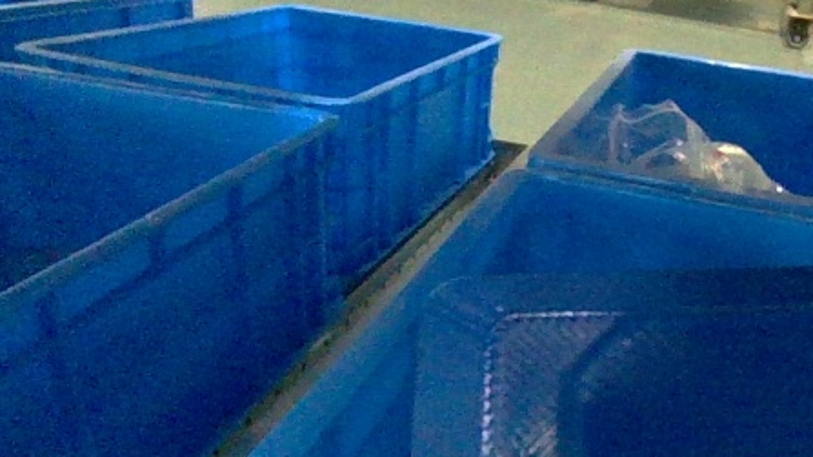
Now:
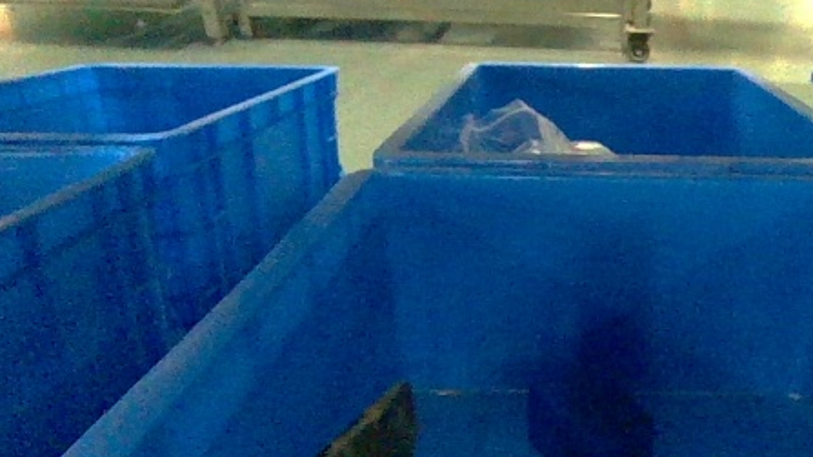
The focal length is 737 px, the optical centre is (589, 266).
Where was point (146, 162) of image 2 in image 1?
[330, 129]
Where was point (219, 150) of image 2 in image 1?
[389, 115]
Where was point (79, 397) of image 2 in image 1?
[251, 334]
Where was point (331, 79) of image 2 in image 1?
[495, 48]
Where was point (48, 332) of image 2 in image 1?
[237, 277]
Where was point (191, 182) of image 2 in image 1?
[363, 145]
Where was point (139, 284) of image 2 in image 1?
[310, 238]
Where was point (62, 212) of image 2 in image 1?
[261, 173]
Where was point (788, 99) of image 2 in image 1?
out of view
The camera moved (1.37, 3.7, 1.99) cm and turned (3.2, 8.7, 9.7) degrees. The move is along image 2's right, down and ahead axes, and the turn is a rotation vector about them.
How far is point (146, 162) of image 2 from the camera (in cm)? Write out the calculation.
Match in image 1: (330, 129)
Lens distortion: small
Corrected for the turn = (330, 129) rotated by (-3.2, -8.7, -9.7) degrees = (181, 221)
Disparity in y = 221 - 162 = 59 px
Pixels from centre = 221 - 266 = -45 px
Depth = (focal length × move down - pixels from centre × move ahead) / disparity = (737 × 3.7 - (-45) × 1.99) / 59 = (2726.9 - (-89.55)) / 59 = 2816.45 / 59 = 47.7 cm
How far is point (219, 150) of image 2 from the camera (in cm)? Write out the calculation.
Match in image 1: (389, 115)
Lens distortion: small
Corrected for the turn = (389, 115) rotated by (-3.2, -8.7, -9.7) degrees = (245, 197)
Disparity in y = 197 - 150 = 47 px
Pixels from centre = 197 - 266 = -69 px
Depth = (focal length × move down - pixels from centre × move ahead) / disparity = (737 × 3.7 - (-69) × 1.99) / 47 = (2726.9 - (-137.31)) / 47 = 2864.21 / 47 = 60.9 cm
